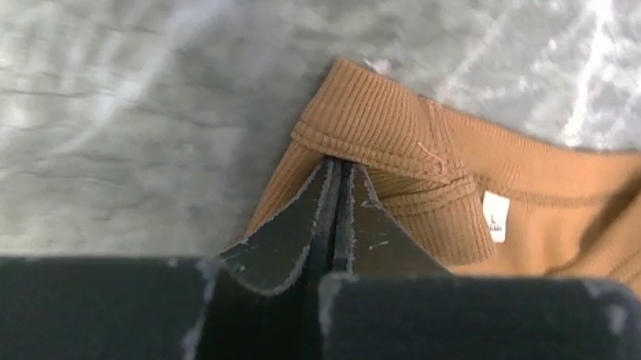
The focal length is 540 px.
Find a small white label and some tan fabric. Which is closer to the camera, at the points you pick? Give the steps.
Small white label: at (497, 205), depth ≈ 18.8 cm
Tan fabric: at (592, 213), depth ≈ 22.4 cm
Comparison: 18.8 < 22.4
Closer to the camera: small white label
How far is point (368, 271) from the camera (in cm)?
7.5
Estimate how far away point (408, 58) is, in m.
0.153
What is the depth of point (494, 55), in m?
0.169
